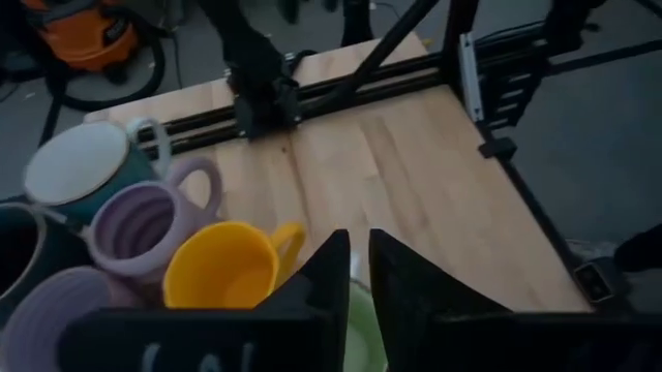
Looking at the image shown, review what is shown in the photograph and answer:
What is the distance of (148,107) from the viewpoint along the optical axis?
71.9cm

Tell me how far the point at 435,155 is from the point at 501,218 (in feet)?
0.49

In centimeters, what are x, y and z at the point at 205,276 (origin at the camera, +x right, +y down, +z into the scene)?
(-11.3, 7.7, 29.5)

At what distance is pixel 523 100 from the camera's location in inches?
29.62

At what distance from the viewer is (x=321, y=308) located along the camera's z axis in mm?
60

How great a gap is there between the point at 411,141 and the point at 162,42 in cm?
236.2

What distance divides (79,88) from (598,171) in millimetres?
2969

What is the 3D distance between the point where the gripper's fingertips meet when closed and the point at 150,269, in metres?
0.23

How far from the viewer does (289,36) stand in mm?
2211

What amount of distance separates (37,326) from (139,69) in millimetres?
2365

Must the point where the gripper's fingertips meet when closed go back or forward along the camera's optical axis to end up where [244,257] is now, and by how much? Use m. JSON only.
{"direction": "forward", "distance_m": 0.210}

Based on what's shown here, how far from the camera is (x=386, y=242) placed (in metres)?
0.09

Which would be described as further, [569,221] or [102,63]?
[102,63]

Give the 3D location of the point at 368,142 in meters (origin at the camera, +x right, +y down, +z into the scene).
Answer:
(0.065, -0.087, 0.613)

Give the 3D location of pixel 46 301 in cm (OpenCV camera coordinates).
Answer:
(-22.5, 8.8, 26.0)

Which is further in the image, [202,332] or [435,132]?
[435,132]

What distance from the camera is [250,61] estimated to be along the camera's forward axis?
52.2cm

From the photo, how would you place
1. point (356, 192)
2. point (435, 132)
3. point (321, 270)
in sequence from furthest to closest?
point (435, 132) → point (356, 192) → point (321, 270)

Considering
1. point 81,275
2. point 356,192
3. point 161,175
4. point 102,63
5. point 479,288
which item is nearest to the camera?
point 81,275

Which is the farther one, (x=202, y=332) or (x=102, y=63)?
(x=102, y=63)

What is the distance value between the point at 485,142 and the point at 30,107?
106.11 inches

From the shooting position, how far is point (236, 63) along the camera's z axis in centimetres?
51.4

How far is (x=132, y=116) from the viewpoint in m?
0.71

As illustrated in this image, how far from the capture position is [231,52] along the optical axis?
505mm

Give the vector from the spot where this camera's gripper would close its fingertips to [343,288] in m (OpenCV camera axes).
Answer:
(-0.008, 0.002, -0.038)

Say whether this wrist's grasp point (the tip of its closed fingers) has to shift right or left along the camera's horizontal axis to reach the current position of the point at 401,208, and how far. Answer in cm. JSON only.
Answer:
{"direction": "right", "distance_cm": 10.0}

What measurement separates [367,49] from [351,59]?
0.163 feet
